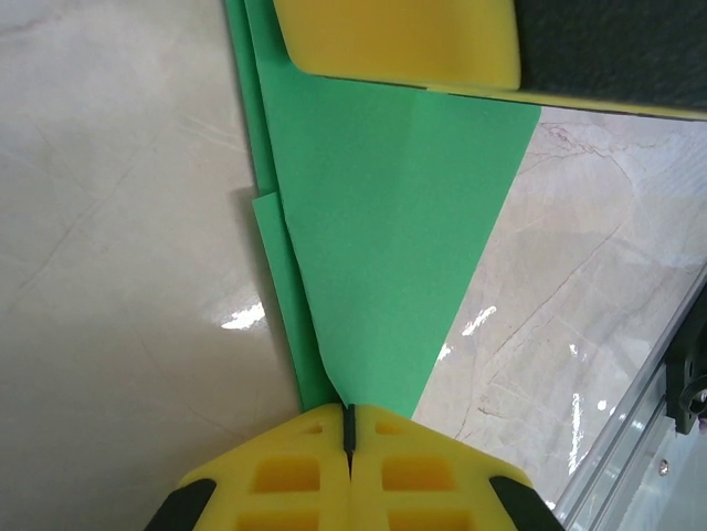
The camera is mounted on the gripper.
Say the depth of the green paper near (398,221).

Approximately 9.5 centimetres.

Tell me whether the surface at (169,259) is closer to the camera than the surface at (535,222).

Yes.

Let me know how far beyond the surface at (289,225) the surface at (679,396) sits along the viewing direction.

Approximately 18.4 centimetres.

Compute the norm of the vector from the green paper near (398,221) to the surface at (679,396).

Approximately 27.1 centimetres.

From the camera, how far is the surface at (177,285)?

Approximately 7.0 centimetres.

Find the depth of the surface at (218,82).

Approximately 7.0 centimetres.

